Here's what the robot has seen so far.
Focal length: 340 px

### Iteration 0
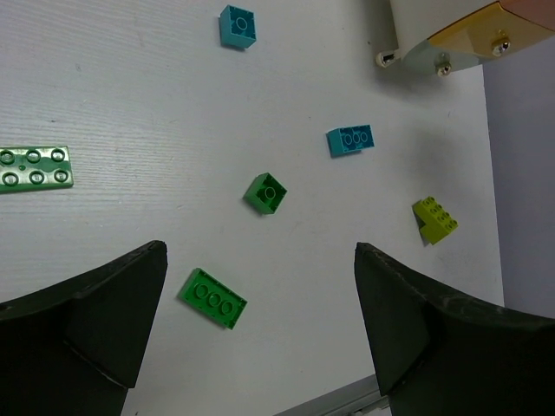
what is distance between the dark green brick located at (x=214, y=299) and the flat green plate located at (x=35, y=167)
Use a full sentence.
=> The distance of the dark green brick located at (x=214, y=299) from the flat green plate located at (x=35, y=167) is about 0.188 m.
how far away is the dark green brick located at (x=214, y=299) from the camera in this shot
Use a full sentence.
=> The z-distance from the camera to the dark green brick located at (x=214, y=299) is 0.331 m.

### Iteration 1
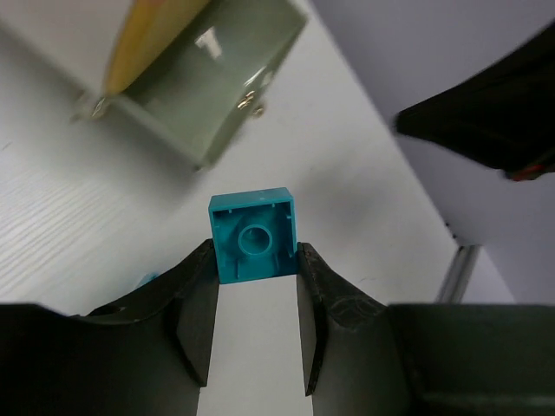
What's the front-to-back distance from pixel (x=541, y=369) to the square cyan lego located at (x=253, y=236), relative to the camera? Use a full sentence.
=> Subtracting the depth of pixel (x=541, y=369) from that of the square cyan lego located at (x=253, y=236) gives 0.108 m.
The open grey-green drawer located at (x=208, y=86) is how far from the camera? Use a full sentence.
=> The open grey-green drawer located at (x=208, y=86) appears at a camera distance of 0.368 m.
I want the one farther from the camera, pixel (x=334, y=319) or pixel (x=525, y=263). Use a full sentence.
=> Depth comparison of pixel (x=334, y=319) and pixel (x=525, y=263): the farther is pixel (x=525, y=263).
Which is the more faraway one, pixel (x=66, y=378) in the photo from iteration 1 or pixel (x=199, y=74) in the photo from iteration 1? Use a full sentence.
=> Of the two, pixel (x=66, y=378) in the photo from iteration 1 and pixel (x=199, y=74) in the photo from iteration 1, the farther is pixel (x=199, y=74) in the photo from iteration 1.
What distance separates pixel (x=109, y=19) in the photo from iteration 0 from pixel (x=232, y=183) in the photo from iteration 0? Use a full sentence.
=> The direct distance between pixel (x=109, y=19) in the photo from iteration 0 and pixel (x=232, y=183) in the photo from iteration 0 works out to 0.186 m.
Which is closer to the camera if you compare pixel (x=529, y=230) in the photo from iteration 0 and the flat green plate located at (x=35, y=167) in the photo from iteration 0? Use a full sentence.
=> Depth-wise, of pixel (x=529, y=230) in the photo from iteration 0 and the flat green plate located at (x=35, y=167) in the photo from iteration 0, the nearer is the flat green plate located at (x=35, y=167) in the photo from iteration 0.
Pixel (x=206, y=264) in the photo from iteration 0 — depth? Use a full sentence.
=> The depth of pixel (x=206, y=264) in the photo from iteration 0 is 0.337 m.
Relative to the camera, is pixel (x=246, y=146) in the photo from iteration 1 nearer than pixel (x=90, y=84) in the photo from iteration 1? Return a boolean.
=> False
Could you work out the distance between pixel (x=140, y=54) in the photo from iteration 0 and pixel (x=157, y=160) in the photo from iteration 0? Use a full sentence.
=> The direct distance between pixel (x=140, y=54) in the photo from iteration 0 and pixel (x=157, y=160) in the photo from iteration 0 works out to 0.101 m.
